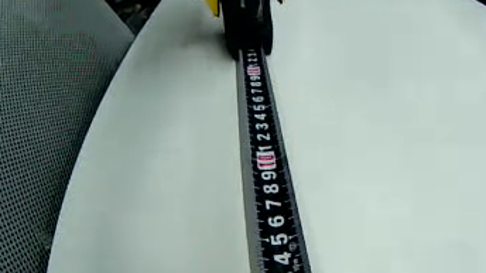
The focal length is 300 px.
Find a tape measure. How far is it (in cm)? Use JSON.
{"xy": [279, 255], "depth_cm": 13.7}
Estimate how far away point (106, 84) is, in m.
0.30
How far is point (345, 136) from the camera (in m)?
0.20
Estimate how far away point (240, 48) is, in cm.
25.4
